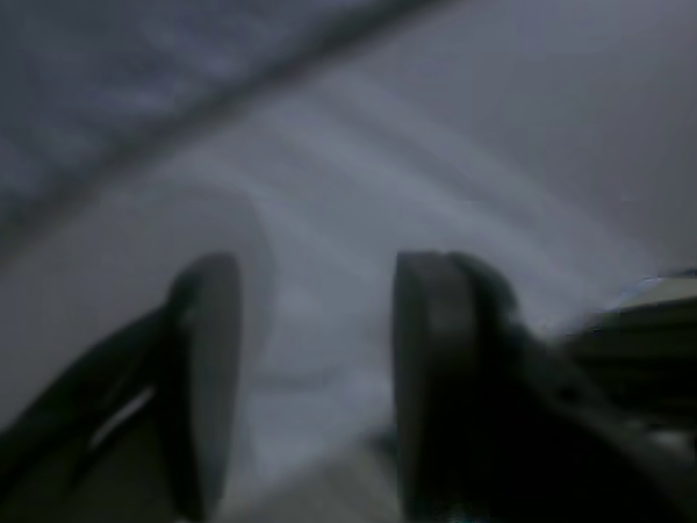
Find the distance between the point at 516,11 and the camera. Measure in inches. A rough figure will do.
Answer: 7 inches
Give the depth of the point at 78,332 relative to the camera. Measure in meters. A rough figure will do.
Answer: 0.17 meters
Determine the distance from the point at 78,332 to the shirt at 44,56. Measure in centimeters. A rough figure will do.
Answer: 8 centimeters
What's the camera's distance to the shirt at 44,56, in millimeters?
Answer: 180 millimeters
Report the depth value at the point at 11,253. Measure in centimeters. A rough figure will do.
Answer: 17 centimeters
